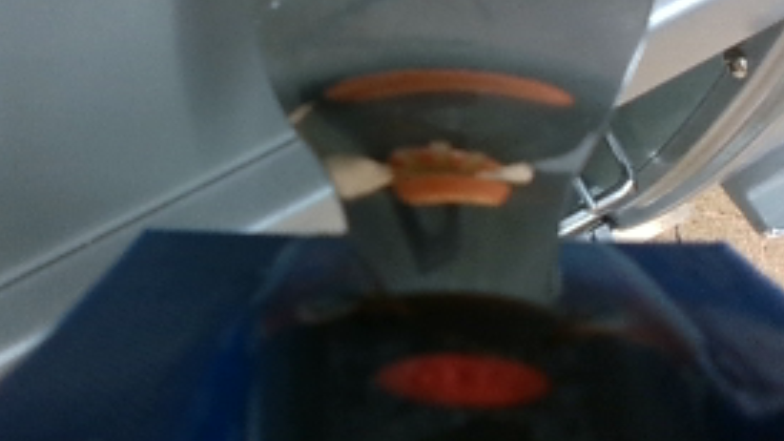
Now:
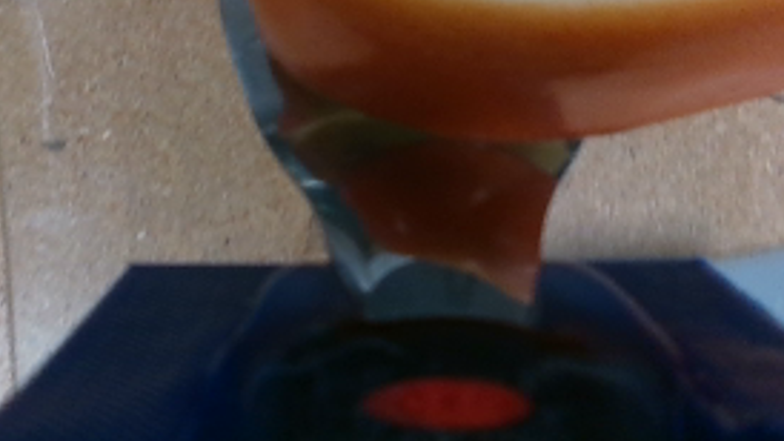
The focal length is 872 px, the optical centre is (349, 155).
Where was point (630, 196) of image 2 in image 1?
out of view
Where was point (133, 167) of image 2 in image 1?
out of view
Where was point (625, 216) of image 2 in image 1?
out of view
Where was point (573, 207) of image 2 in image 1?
out of view
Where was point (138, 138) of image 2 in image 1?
out of view
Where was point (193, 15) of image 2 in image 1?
out of view
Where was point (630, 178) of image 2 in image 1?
out of view
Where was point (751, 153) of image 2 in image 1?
out of view
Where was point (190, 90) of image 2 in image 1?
out of view
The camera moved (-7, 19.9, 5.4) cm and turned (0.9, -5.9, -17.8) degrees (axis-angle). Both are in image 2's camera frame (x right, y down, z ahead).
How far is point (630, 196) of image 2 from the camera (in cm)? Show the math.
Same point in image 1: out of view, so can't triangulate
Depth by eye ≈ 27.7 cm
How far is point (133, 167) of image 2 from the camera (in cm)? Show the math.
Same point in image 1: out of view, so can't triangulate
Depth by eye ≈ 27.6 cm
